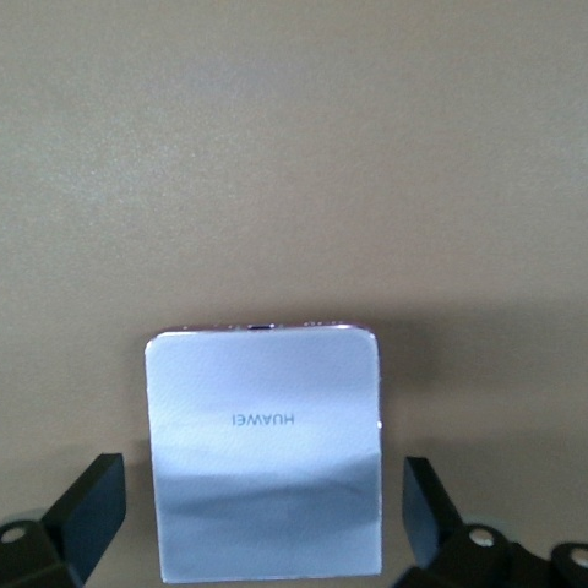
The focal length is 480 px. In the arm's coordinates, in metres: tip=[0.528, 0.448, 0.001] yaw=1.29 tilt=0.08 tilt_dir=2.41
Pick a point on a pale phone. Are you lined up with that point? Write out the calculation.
Pale phone: at (262, 447)
Where the gripper would land: (268, 468)
Offset right in the picture ~ -0.001 m
Offset up in the picture ~ 0.015 m
Picture right, in the arm's axes = (cos(yaw), sin(yaw)) = (cos(1.29), sin(1.29)) = (0.277, 0.961)
Picture up, in the arm's axes = (-sin(yaw), cos(yaw)) = (-0.961, 0.277)
Move = offset right * picture right + offset up * picture up = -0.001 * (0.277, 0.961) + 0.015 * (-0.961, 0.277) = (-0.015, 0.003) m
New position = tip + move = (0.528, 0.448) + (-0.015, 0.003) = (0.513, 0.451) m
Distance to move = sqrt((-0.015)**2 + 0.003**2) = 0.015 m
Lined up (within 0.02 m)? 0.015 < 0.02, so yes
